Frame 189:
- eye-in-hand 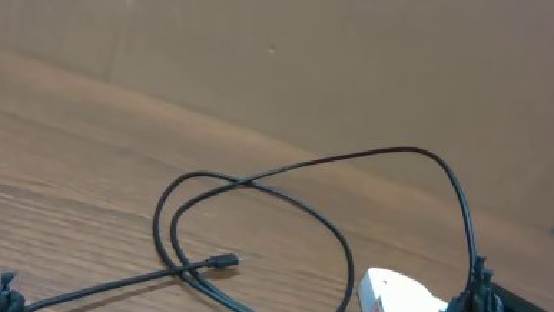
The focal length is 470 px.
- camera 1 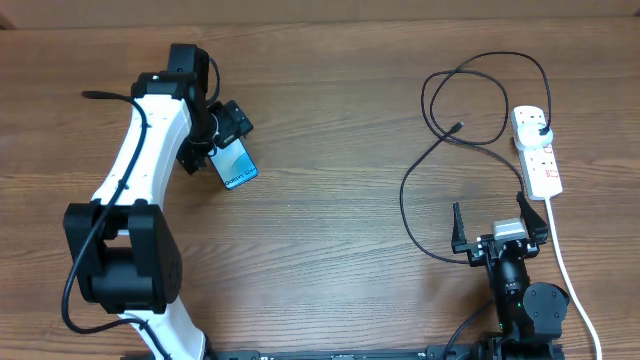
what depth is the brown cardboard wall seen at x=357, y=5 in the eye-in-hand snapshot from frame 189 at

Maybe 57.6 cm.

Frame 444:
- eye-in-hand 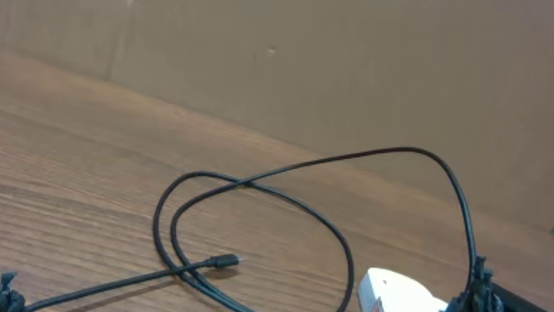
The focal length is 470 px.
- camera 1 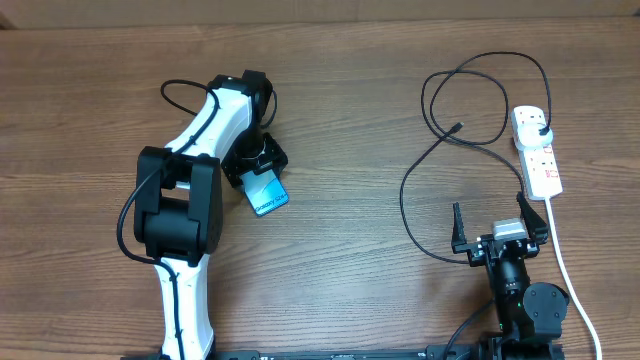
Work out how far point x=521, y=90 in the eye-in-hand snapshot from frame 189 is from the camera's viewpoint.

Somewhere near 62.3 cm.

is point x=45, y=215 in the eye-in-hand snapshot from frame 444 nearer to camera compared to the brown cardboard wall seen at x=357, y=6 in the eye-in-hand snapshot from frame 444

Yes.

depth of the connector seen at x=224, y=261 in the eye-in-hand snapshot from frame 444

I'd estimate 37.4 cm.

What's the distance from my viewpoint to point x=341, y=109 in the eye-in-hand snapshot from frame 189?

About 63.4 cm from the camera.

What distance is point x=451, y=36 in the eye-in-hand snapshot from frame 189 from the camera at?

About 59.3 cm from the camera.

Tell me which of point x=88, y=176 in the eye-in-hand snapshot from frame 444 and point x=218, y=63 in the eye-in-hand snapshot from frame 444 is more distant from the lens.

point x=218, y=63 in the eye-in-hand snapshot from frame 444

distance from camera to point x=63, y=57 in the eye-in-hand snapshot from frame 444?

Its depth is about 60.1 cm.

